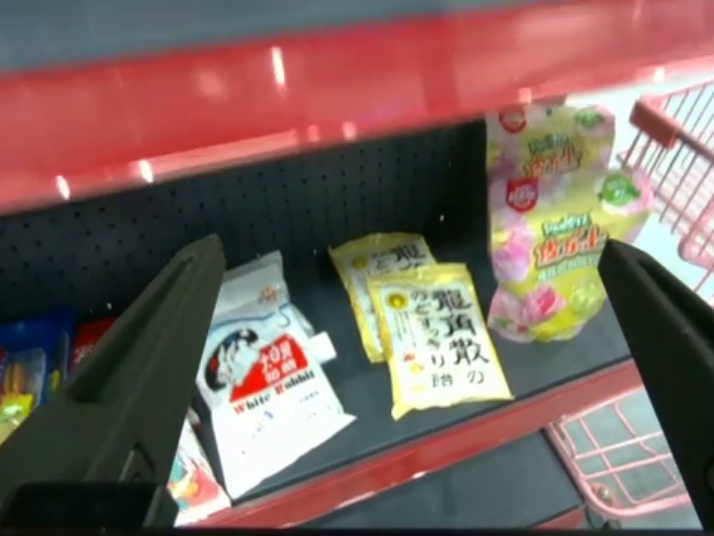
Input: what depth is the surface at (551, 191) at
Output: Approx. 48.8 cm
Input: Judging from the image, how far is the surface at (542, 432) from the surface at (551, 191)?
Output: Approx. 57.5 cm
Input: What's the camera-distance offset of the surface at (542, 432) beyond the surface at (571, 39)?
Output: Approx. 68.2 cm
Input: What's the as-the-crow-flies distance from the surface at (274, 450) to the surface at (418, 502)?
Output: Approx. 44.7 cm
Input: From the camera's point of view, is the surface at (313, 490) or the surface at (418, 502) farther away?
Output: The surface at (418, 502)
Input: How far from the camera would you say the surface at (274, 450) is?
Output: Approx. 48.0 cm
Input: What's the depth to the surface at (579, 218)?
Output: Approx. 49.1 cm
Input: Between the surface at (579, 218) and the surface at (313, 490), how far is it?
Output: Approx. 38.4 cm
